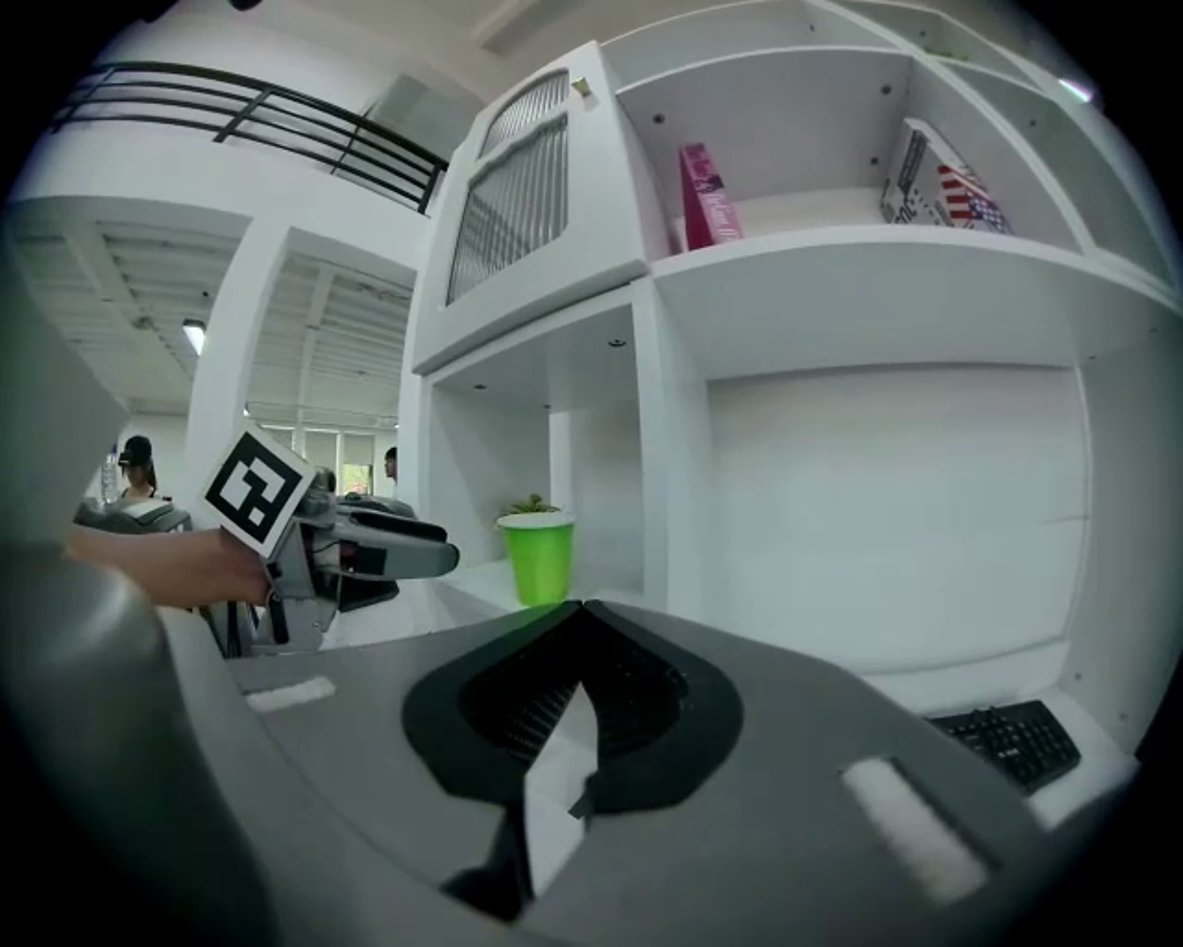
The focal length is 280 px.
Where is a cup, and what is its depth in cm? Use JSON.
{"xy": [540, 557], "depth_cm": 22.6}
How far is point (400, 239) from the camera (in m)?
1.15
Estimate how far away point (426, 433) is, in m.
0.30
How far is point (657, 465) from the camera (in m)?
0.16
